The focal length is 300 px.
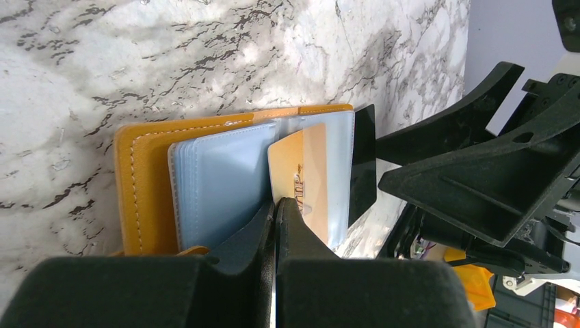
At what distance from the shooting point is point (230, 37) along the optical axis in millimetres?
120

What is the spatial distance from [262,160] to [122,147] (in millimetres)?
58

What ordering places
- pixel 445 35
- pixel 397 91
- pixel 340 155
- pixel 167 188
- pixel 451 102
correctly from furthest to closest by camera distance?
pixel 451 102
pixel 445 35
pixel 397 91
pixel 340 155
pixel 167 188

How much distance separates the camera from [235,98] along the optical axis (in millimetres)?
128

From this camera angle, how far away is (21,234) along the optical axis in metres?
0.08

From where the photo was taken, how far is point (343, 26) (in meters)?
0.18

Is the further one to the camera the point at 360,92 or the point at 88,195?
the point at 360,92

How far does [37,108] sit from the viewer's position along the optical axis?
0.08m

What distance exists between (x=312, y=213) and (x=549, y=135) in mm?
129

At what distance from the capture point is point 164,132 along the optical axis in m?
0.10

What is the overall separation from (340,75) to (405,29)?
0.399 ft

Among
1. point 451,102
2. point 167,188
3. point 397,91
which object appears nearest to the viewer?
point 167,188

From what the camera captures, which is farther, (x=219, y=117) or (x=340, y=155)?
(x=340, y=155)

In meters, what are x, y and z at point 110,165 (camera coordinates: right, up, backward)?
(-0.058, 0.001, -0.094)

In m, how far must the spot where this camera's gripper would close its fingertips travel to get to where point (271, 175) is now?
0.02

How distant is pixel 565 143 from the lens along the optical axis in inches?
6.10

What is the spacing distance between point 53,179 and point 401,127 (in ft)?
0.96

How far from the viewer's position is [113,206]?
0.10 meters

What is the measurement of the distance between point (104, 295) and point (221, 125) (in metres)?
0.09

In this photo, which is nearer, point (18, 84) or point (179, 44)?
point (18, 84)

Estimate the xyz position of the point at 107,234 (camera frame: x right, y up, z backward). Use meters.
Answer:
(-0.061, -0.022, -0.097)

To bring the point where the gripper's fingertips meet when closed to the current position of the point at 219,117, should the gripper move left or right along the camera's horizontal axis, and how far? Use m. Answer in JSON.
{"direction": "left", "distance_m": 0.022}

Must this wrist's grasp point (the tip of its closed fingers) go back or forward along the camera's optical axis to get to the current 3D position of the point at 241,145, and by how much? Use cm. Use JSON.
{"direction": "back", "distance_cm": 3.0}

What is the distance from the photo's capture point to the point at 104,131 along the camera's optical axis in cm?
9.1

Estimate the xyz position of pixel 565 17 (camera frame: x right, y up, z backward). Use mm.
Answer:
(172, 95, -186)

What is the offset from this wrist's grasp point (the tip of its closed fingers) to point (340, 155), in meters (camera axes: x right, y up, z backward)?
(0.037, 0.026, -0.038)

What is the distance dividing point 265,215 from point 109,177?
5.4 centimetres
